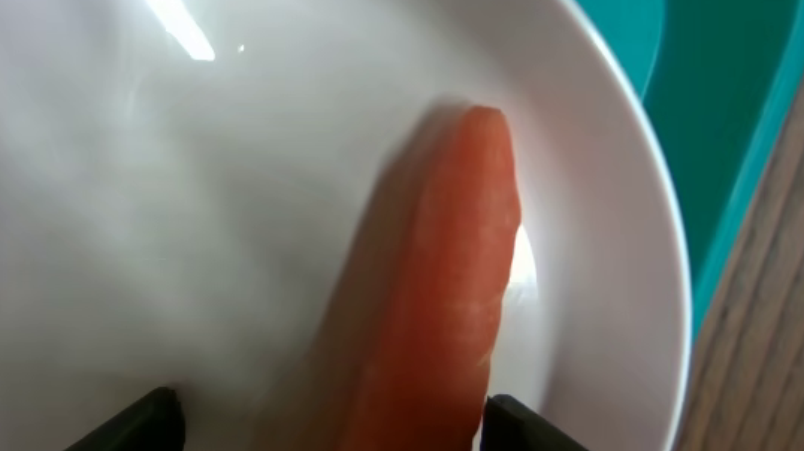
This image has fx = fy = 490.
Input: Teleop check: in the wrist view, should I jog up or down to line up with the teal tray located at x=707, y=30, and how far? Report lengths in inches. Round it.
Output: up: 3 inches
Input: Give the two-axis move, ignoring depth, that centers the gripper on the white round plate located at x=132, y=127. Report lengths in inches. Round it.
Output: left: 1 inch, up: 2 inches
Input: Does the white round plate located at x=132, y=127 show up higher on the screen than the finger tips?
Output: yes
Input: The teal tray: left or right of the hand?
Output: right
